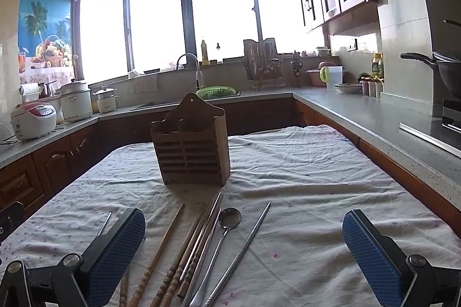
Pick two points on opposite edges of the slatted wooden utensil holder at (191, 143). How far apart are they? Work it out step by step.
Actual size ≈ 18.8 cm
Edges: (185, 96), (193, 183)
Size in pixels = √((193 - 185)² + (183 - 96)²) = 87 px
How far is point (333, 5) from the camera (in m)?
1.20
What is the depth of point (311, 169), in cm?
49.8
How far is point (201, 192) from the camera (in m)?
0.45
